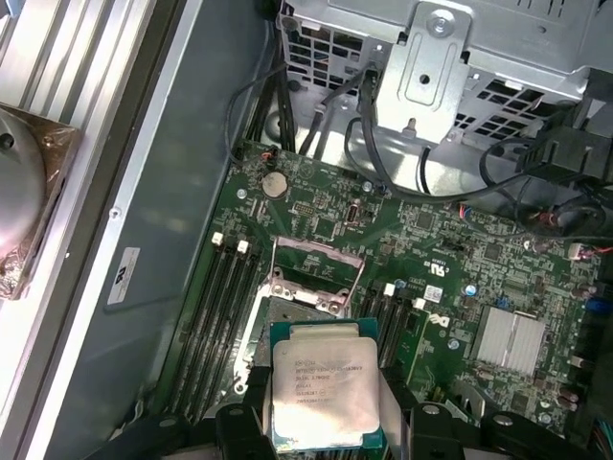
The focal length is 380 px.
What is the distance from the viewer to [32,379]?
151 mm

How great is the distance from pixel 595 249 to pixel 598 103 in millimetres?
126

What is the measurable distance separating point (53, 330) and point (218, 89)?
161 mm

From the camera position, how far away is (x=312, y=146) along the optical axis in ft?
1.062

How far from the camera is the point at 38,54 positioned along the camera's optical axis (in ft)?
1.127

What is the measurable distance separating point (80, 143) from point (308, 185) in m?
0.210

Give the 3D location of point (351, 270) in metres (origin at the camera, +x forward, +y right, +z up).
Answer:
(0.301, 0.037, -0.029)

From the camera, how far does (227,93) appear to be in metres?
0.255

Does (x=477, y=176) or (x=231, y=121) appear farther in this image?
(x=477, y=176)

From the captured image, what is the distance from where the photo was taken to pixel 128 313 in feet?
0.700

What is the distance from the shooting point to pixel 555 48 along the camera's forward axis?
0.227 m

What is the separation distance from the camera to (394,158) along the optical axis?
12.62 inches

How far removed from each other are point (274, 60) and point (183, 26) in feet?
0.526

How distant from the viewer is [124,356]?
22.9cm

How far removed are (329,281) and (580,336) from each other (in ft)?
0.659

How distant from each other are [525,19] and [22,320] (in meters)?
0.444

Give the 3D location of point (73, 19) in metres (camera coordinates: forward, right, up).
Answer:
(0.345, -0.212, 0.197)

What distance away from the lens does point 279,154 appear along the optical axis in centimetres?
30.9

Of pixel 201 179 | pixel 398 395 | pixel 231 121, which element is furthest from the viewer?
pixel 231 121

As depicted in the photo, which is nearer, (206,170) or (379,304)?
(206,170)

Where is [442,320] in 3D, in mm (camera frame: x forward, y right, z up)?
(297, 108, -68)

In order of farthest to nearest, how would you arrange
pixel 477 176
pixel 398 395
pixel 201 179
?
pixel 477 176
pixel 201 179
pixel 398 395

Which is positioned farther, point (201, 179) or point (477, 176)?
point (477, 176)
